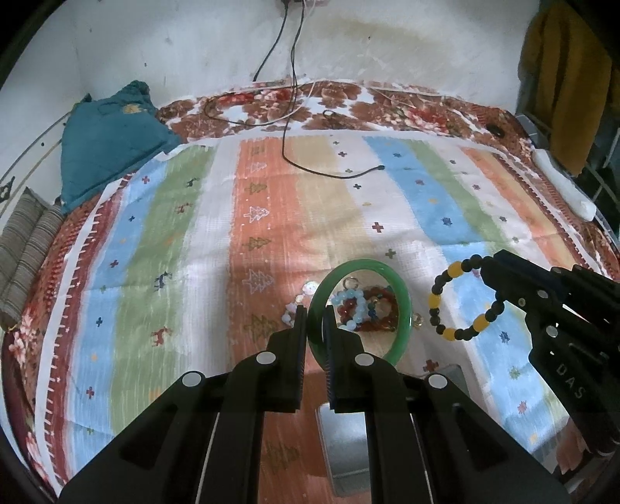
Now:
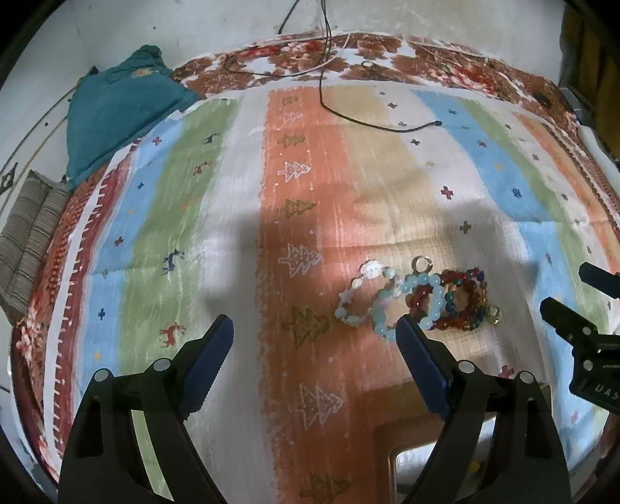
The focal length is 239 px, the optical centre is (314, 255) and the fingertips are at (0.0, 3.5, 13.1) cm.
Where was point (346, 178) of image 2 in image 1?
[297, 220]
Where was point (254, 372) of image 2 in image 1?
[223, 359]
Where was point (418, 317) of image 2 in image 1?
[345, 321]
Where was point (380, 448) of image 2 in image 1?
[321, 423]
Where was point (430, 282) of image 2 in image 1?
[355, 296]
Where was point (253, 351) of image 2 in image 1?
[223, 344]
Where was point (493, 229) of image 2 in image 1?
[416, 253]
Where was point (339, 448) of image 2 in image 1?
[288, 421]
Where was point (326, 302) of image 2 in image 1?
[276, 311]
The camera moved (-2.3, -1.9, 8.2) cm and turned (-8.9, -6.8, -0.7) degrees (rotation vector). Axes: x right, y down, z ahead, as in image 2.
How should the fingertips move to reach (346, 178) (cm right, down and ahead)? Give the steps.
In image 1: (297, 220)
Lens distortion: too large to triangulate
Depth ≈ 28.1 cm
Right of the camera ≈ 4.0 cm
Down from the camera ≈ -9.4 cm
Offset = (right, down, depth) − fingertips = (4.0, -9.4, 28.1) − (0.0, 3.5, 13.1) = (4.0, -12.9, 15.0) cm
Is that point where the fingertips would close? no
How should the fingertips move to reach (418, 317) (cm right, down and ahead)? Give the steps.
In image 1: (345, 321)
Lens distortion: too large to triangulate
Depth ≈ 19.7 cm
Right of the camera ≈ 9.5 cm
Down from the camera ≈ 5.6 cm
Offset = (right, down, depth) − fingertips = (9.5, 5.6, 19.7) − (0.0, 3.5, 13.1) = (9.5, 2.1, 6.6) cm
Is that point where the fingertips would close? no
